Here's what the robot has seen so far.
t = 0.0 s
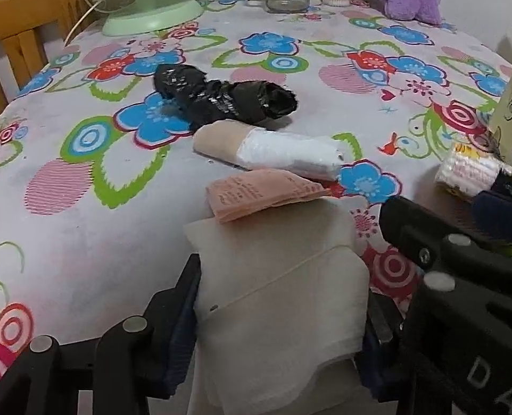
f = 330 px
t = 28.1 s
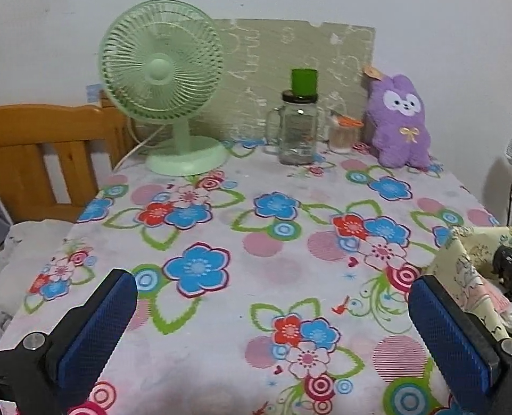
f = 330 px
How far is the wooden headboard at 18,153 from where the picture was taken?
74.5 cm
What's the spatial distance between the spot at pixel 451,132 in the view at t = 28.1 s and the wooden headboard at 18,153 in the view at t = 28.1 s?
121.7 cm
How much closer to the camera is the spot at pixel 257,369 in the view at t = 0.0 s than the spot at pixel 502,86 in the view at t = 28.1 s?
59.9 cm
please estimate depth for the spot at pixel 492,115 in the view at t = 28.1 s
73.0 cm
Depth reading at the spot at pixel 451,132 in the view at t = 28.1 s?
76.1 cm
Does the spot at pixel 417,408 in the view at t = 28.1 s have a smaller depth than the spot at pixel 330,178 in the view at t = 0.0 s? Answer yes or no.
no
